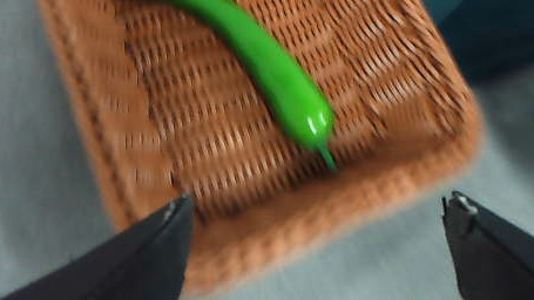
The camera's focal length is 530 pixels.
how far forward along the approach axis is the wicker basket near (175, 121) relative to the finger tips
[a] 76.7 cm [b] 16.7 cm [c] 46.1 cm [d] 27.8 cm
b
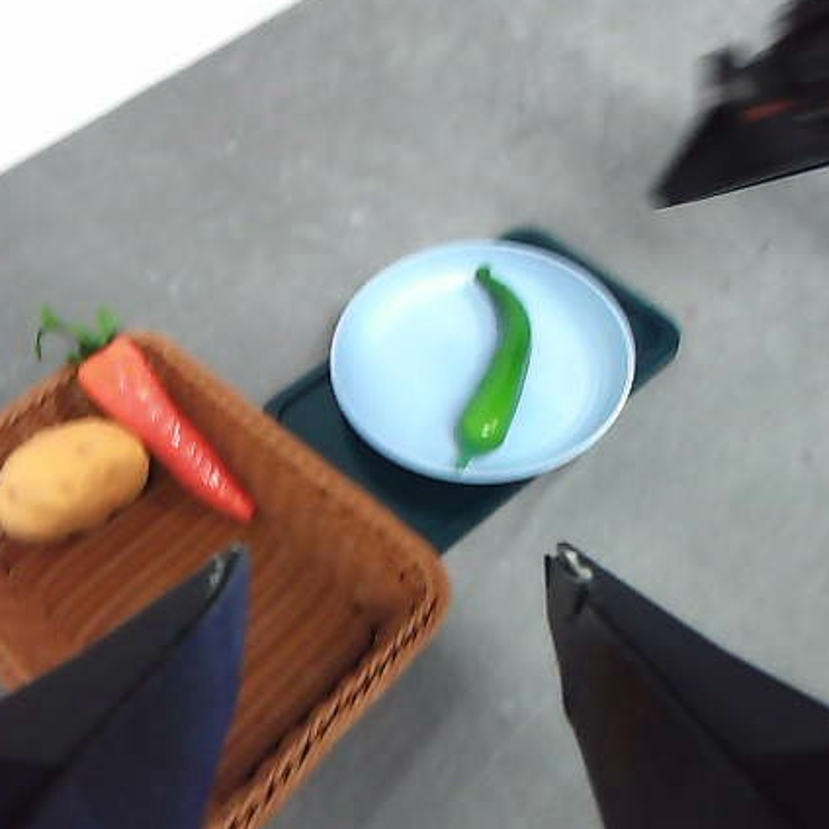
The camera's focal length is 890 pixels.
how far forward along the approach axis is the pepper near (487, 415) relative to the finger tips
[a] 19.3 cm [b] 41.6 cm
b
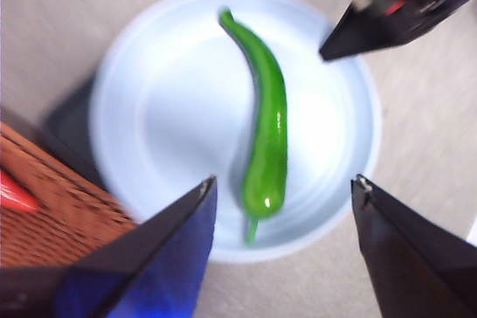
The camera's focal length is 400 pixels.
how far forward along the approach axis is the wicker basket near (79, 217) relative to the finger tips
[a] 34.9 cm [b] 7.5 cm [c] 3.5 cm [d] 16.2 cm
d
